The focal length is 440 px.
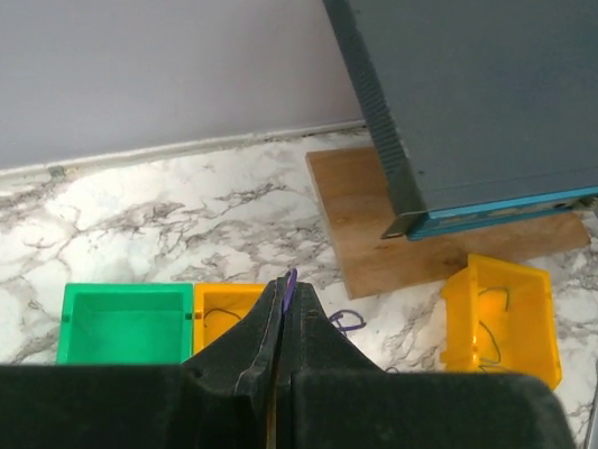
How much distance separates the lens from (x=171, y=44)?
1.515 ft

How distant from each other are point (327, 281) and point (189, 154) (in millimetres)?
255

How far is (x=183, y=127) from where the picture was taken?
0.590 meters

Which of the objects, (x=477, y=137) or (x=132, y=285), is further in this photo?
(x=132, y=285)

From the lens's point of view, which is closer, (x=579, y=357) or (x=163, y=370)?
(x=163, y=370)

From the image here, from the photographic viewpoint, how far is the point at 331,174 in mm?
637

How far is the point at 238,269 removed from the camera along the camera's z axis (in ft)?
1.823

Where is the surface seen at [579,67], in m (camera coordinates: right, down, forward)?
(0.245, -0.137, 0.378)

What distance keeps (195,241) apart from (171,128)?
0.154 m

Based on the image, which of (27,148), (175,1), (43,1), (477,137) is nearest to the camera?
(477,137)

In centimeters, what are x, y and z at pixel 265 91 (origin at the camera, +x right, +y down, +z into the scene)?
(-4.4, -17.3, 57.7)

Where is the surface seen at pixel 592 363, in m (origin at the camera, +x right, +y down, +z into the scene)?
(0.431, 0.203, 0.621)

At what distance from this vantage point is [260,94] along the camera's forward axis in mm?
581

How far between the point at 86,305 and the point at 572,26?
1.797 feet

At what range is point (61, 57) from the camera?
43.2cm

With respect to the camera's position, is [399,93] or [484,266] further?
[484,266]

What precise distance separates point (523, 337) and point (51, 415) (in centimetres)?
64.4

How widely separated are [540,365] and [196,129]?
54.0cm

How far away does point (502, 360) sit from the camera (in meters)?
0.583

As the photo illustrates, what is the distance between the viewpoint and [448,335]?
0.578m

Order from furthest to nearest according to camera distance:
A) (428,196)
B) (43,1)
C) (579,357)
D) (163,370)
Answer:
(579,357) > (43,1) > (428,196) > (163,370)

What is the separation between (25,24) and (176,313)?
31.8 centimetres

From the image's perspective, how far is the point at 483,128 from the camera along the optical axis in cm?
33.0
